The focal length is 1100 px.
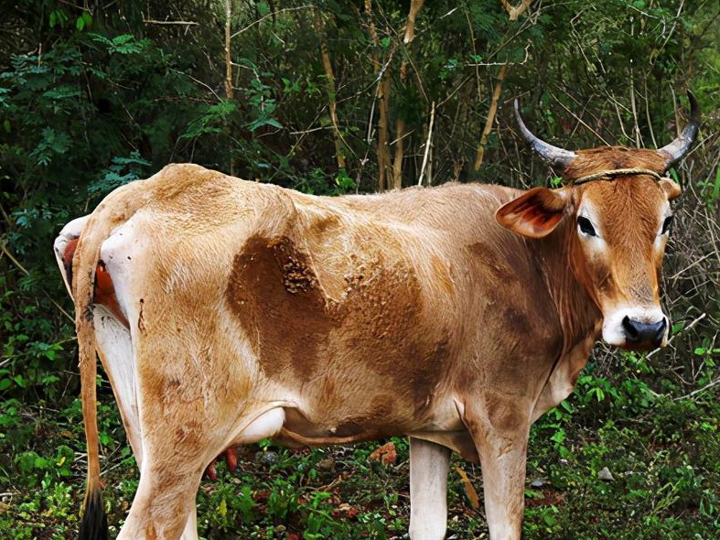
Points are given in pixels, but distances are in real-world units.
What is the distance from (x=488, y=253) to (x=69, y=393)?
3575 millimetres

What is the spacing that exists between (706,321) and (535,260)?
3.65 metres

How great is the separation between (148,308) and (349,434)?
111 centimetres

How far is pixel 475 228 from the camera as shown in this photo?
16.6ft

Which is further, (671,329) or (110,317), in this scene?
(671,329)

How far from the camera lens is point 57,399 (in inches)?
288

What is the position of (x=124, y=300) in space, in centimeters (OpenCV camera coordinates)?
(-87, 11, 412)

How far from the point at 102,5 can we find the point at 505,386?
4119mm

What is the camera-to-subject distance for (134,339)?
4076mm

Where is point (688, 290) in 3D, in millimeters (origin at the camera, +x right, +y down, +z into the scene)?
(2485, 156, 8202)

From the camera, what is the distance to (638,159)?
16.0 feet

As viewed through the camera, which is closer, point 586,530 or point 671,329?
point 586,530

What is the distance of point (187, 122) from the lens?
7.18 metres

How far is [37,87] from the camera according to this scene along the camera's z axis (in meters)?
6.85

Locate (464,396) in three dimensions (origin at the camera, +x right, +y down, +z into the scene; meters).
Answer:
(0.46, 0.56, 4.83)

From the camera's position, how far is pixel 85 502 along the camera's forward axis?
14.0 feet

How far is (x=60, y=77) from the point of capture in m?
7.11

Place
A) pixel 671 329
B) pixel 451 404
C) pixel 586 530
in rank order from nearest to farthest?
1. pixel 451 404
2. pixel 586 530
3. pixel 671 329

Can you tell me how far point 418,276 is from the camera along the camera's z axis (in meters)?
4.64

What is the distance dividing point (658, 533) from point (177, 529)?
3010mm

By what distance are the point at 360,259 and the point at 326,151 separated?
3.90 m

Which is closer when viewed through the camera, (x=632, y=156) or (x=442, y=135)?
(x=632, y=156)

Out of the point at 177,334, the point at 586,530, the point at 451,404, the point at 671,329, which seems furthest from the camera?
the point at 671,329
